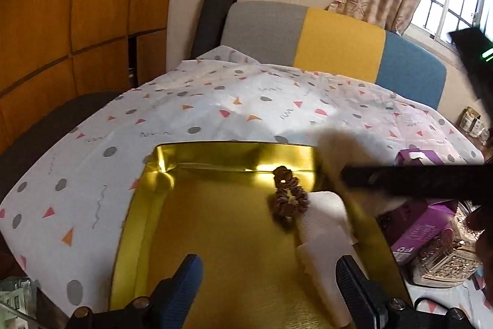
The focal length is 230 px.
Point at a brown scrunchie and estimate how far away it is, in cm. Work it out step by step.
Pixel: (289, 194)
Edges: (290, 216), (291, 170)
Size in the image = √((291 − 290)² + (216 − 170)²) = 46 px
Physical size ≈ 6.0 cm
Distance from the camera = focal length × physical size / size in the image = 230 × 6.0 / 46 = 30.0 cm
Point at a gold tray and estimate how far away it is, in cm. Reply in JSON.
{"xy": [142, 219], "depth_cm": 24.3}
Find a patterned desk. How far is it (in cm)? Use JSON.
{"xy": [87, 175], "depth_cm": 29.7}
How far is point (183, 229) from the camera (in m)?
0.26
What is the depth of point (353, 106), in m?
0.72
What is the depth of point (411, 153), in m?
0.23
